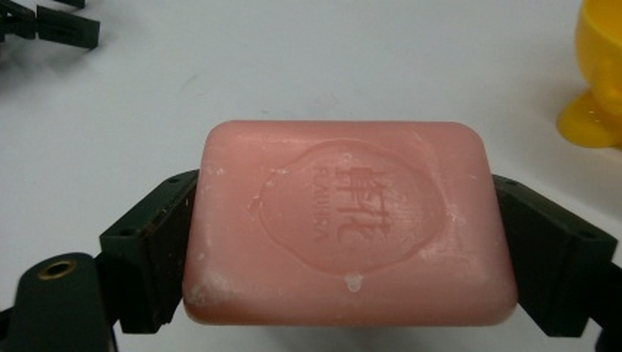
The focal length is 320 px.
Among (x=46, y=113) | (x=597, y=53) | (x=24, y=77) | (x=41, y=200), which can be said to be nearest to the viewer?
(x=597, y=53)

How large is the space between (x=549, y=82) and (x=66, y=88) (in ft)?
1.132

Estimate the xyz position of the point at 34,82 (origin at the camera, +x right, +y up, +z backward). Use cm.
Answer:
(-22.9, 7.7, -26.3)

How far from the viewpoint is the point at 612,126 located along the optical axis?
0.154 m

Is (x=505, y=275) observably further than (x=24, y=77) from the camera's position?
No

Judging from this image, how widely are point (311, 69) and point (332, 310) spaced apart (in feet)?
0.621

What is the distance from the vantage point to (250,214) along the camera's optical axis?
7.4cm

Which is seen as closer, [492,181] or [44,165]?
[492,181]

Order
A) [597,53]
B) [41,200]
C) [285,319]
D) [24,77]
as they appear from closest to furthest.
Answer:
1. [285,319]
2. [597,53]
3. [41,200]
4. [24,77]

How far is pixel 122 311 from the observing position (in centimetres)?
6.6

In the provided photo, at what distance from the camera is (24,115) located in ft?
0.800

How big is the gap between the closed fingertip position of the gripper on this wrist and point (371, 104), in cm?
10.7

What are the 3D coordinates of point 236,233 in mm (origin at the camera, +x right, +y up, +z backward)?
(-17, -13, -72)

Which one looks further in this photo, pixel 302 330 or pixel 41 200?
pixel 41 200

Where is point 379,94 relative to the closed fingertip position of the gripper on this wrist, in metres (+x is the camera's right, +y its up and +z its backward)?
(0.035, 0.059, -0.092)

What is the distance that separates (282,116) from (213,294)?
0.153 metres

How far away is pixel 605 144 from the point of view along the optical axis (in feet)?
0.528

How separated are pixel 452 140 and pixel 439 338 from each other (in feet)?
0.305

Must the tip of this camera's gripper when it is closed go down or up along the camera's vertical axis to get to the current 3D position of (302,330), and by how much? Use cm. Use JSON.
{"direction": "down", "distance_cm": 6.2}

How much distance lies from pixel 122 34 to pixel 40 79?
0.250 feet

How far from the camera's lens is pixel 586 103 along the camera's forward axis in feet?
0.533

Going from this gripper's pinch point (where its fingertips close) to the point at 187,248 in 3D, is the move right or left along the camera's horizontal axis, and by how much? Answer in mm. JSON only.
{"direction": "left", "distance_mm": 38}

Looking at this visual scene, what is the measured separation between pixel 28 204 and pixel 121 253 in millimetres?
196

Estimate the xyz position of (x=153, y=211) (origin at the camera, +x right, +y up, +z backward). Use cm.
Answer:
(-3.5, -0.8, -7.1)

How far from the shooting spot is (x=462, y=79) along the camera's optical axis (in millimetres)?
201

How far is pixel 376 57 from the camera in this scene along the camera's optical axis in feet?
0.725

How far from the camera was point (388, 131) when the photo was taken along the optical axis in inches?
3.24
